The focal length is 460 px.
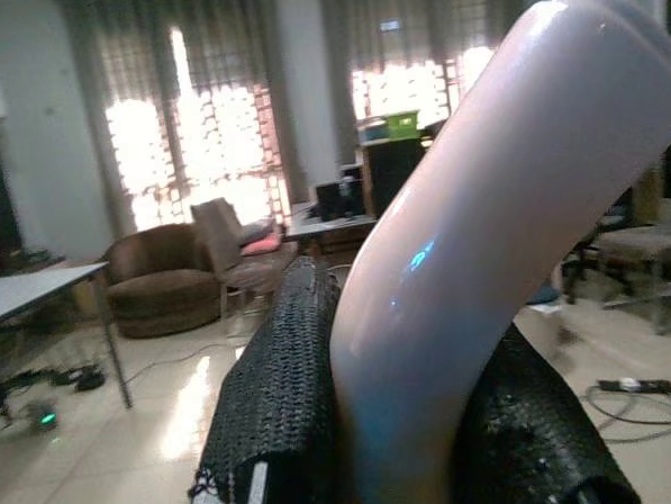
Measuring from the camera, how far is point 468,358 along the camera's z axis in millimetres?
60

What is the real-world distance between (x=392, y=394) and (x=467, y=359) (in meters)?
0.011

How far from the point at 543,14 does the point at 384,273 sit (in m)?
0.043

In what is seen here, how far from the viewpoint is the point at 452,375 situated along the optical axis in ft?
0.196

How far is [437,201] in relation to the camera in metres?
0.062

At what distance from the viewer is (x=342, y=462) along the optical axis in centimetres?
6.4

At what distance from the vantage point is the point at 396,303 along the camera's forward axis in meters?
0.060

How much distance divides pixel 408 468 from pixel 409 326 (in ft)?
0.066

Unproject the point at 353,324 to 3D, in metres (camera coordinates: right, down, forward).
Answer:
(0.003, 0.010, 0.063)

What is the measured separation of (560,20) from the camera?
0.204 ft

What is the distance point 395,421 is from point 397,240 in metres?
0.024

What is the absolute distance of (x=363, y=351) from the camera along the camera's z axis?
6.1 centimetres

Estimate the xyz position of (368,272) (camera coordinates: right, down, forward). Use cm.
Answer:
(0.5, 0.3, 6.5)

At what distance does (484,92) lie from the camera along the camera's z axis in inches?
2.53

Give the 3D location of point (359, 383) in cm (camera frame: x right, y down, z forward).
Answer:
(0.3, 1.8, 6.1)

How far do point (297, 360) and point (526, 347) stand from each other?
0.116 feet

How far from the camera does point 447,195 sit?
6.2 cm
